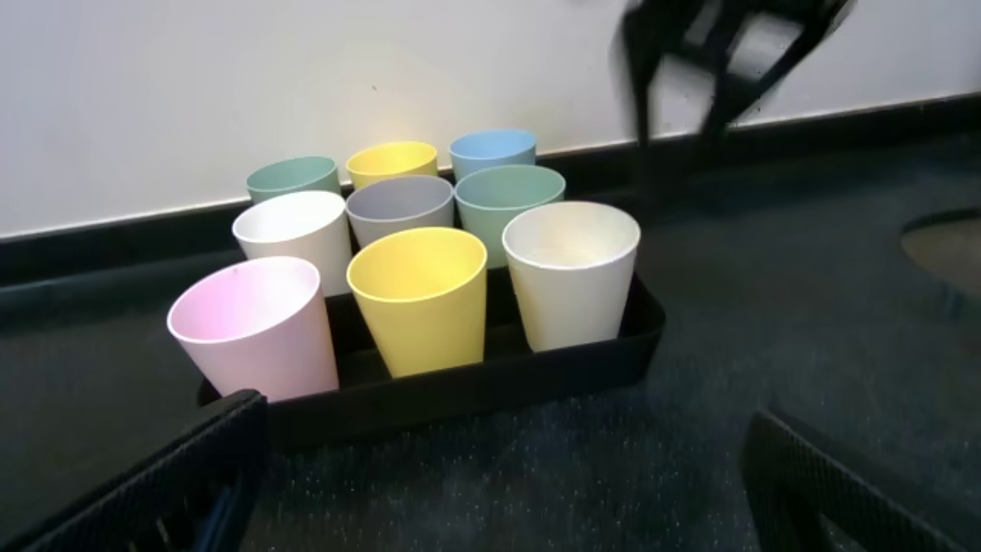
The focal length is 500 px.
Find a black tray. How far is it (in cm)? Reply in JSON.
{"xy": [518, 377], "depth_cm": 28.3}
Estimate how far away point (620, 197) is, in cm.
51.8
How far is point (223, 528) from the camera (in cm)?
9.1
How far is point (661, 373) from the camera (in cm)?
31.3
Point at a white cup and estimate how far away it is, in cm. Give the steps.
Location: (574, 238)
Endpoints: (566, 202), (589, 342)
Apparent span = √((589 − 566)² + (342 − 202)²) = 142 px
True span ≈ 9.0 cm
Distance from the camera = focal length × true span / apparent span = 500 × 9.0 / 142 = 31.7 cm
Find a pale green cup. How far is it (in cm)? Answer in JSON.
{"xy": [501, 190], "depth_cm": 39.5}
